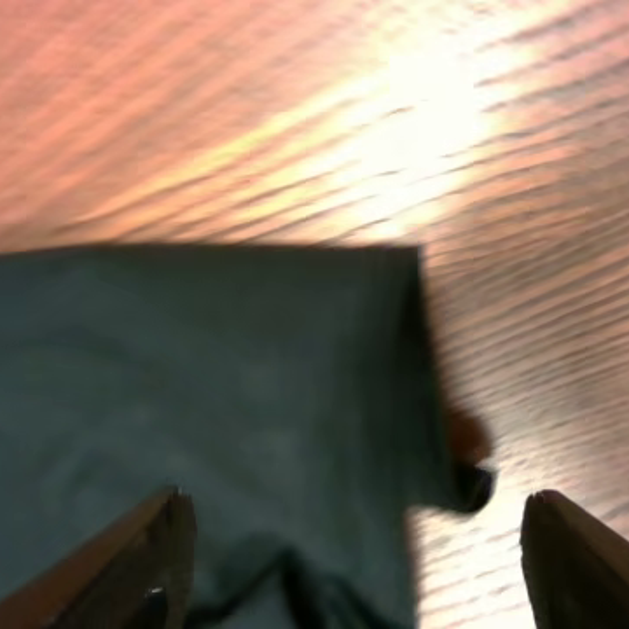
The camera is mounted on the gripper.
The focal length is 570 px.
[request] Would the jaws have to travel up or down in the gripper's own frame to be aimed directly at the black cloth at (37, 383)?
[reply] down
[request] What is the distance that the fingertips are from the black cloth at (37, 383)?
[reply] 194 millimeters
